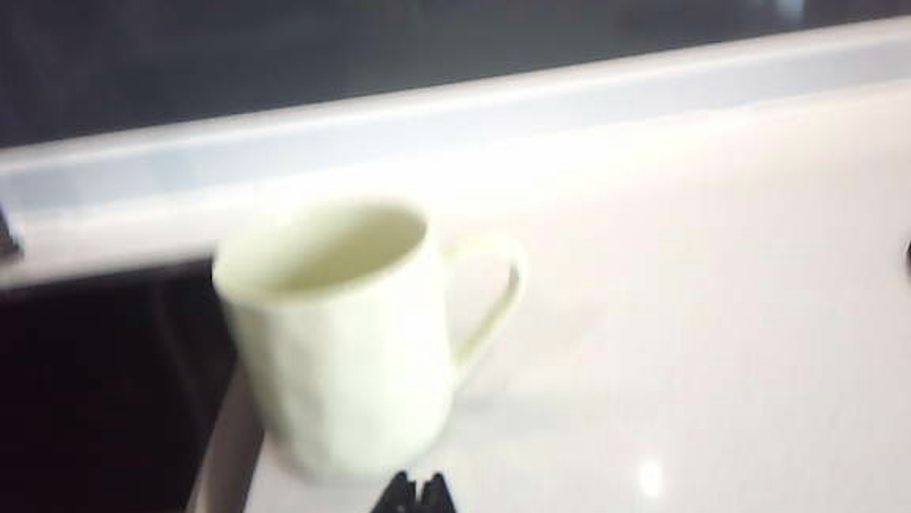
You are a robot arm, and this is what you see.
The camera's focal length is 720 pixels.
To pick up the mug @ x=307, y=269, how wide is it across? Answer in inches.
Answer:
~4.7 inches
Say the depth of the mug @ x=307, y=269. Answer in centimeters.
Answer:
~32.4 centimeters
